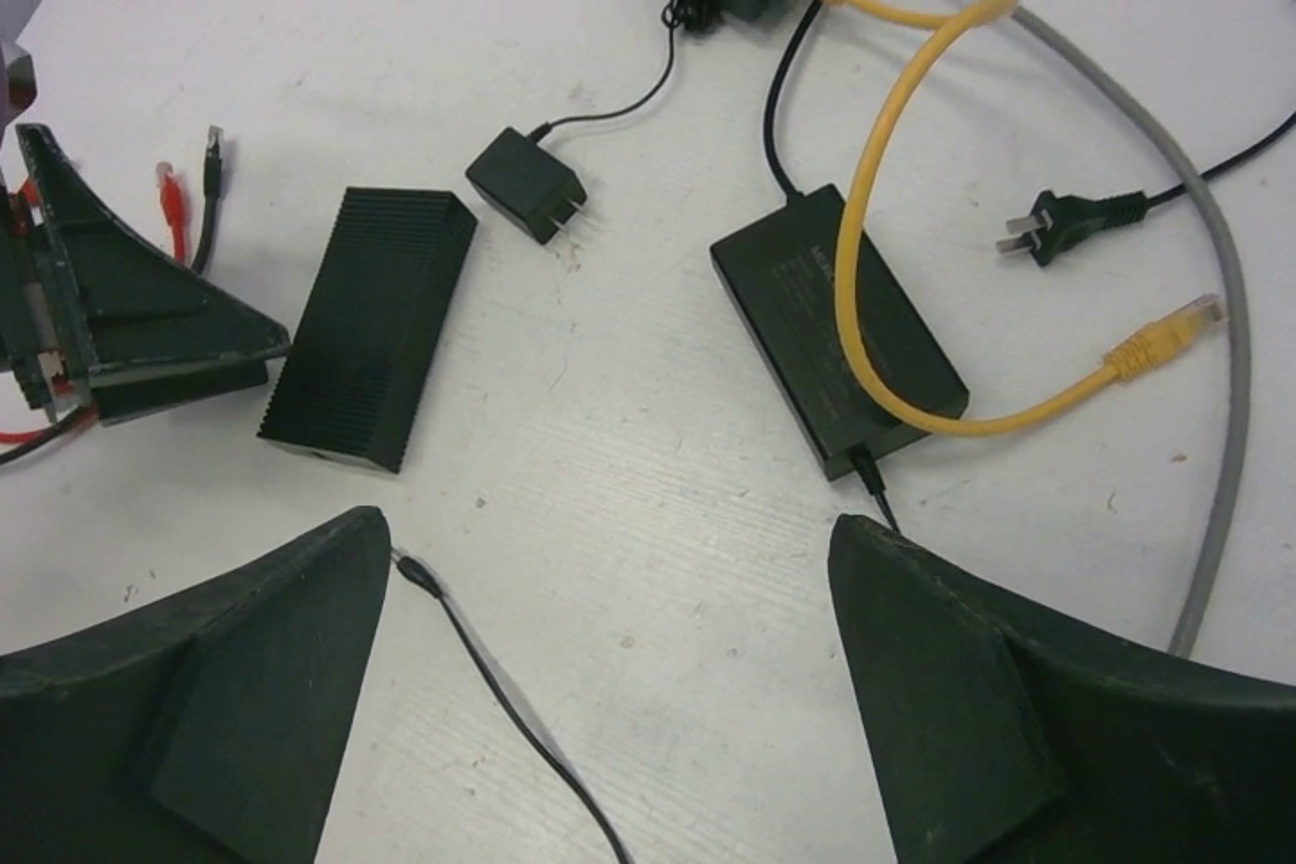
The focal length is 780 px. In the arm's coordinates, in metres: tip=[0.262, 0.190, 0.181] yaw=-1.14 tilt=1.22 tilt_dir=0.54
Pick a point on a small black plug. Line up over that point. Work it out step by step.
Small black plug: at (524, 180)
Going straight down, the gripper lands at: (740, 617)
Offset right in the image ≈ -0.090 m
Offset up in the image ≈ 0.205 m
Image right, in the arm's axes = (cos(yaw), sin(yaw)) = (cos(-1.14), sin(-1.14)) = (0.418, -0.909)
Image up, in the arm's axes = (-sin(yaw), cos(yaw)) = (0.909, 0.418)
Move = offset right × image right + offset up × image up = -0.090 × (0.418, -0.909) + 0.205 × (0.909, 0.418) = (0.149, 0.167) m
Goal = tip + move = (0.262, 0.190) + (0.149, 0.167) = (0.411, 0.357) m
Length of the move = √(0.149² + 0.167²) = 0.224 m
Lined up already (within 0.02 m)? 0.224 ≥ 0.02, so no
